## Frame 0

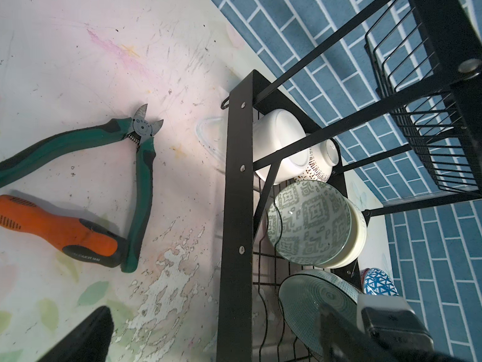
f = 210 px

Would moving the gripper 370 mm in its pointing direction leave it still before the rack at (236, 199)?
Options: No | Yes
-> No
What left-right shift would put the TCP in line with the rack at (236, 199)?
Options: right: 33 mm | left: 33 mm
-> right: 33 mm
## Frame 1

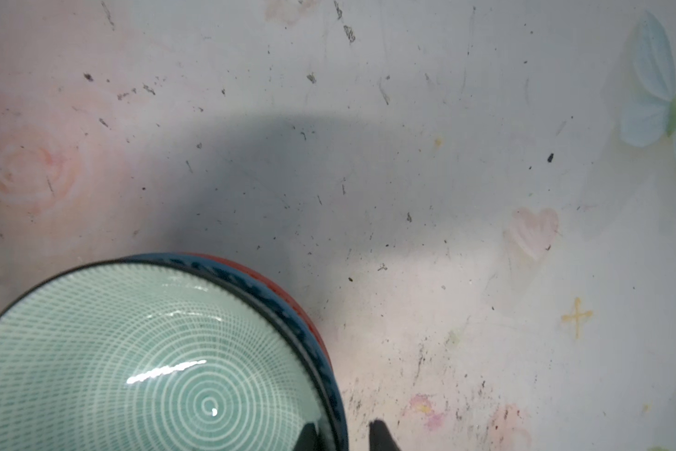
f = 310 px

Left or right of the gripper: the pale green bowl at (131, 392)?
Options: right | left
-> left
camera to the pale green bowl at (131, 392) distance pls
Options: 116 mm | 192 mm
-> 116 mm
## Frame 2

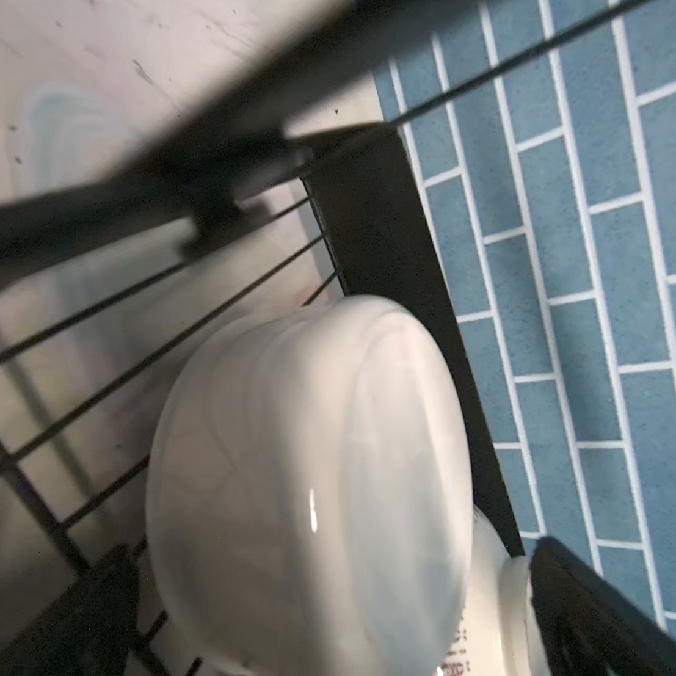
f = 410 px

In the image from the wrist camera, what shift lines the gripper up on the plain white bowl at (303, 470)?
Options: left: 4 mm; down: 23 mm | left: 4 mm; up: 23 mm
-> left: 4 mm; up: 23 mm
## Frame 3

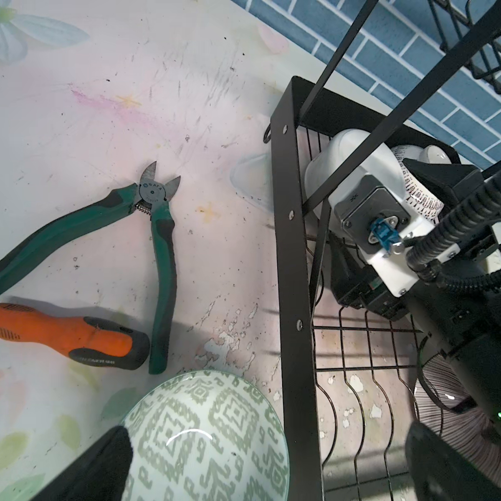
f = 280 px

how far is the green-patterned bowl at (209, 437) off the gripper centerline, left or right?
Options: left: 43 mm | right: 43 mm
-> left: 43 mm
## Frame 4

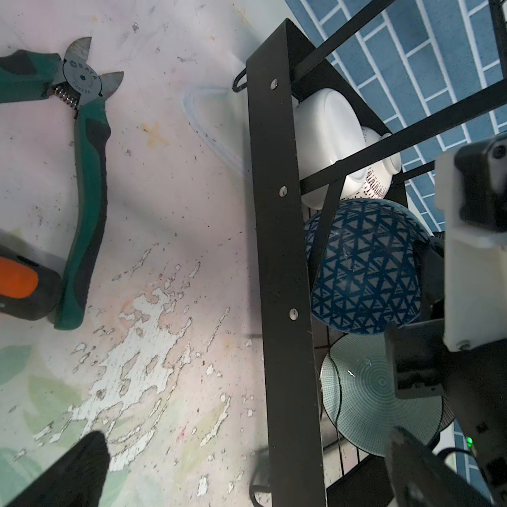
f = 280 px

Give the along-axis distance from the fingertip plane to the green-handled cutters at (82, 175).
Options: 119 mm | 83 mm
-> 119 mm
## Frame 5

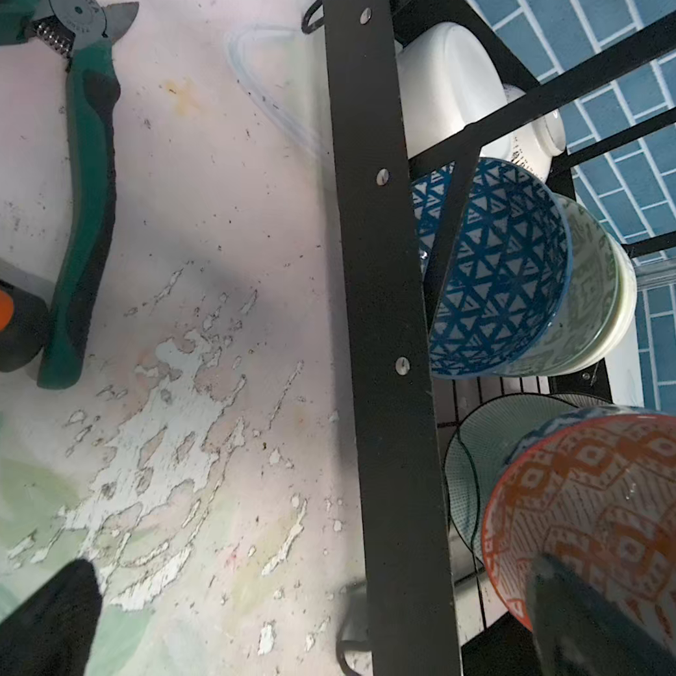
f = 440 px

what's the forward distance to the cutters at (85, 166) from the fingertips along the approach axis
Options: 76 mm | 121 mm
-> 121 mm
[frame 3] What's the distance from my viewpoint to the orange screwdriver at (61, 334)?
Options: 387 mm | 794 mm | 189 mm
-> 189 mm
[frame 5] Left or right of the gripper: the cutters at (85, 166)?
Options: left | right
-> left
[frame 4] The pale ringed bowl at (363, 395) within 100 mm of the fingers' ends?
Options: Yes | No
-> No
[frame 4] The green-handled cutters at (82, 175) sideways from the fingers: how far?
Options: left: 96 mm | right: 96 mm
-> left: 96 mm
